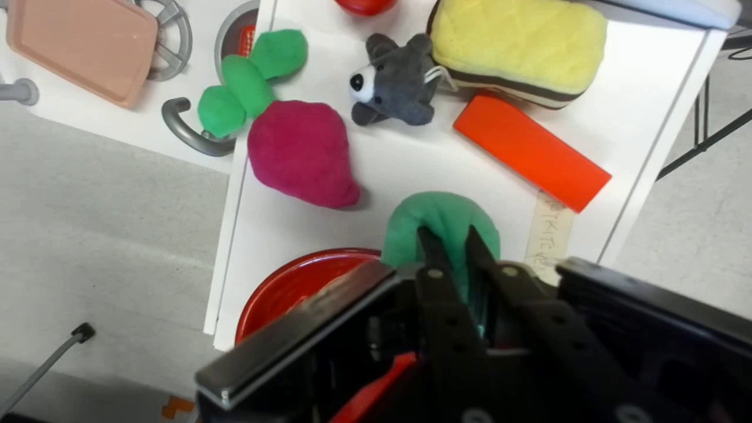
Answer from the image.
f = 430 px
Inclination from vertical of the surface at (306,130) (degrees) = 68°
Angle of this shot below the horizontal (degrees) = 72°
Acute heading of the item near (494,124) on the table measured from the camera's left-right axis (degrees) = 34°
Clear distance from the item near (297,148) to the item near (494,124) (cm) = 6 centimeters
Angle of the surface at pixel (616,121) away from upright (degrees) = 90°
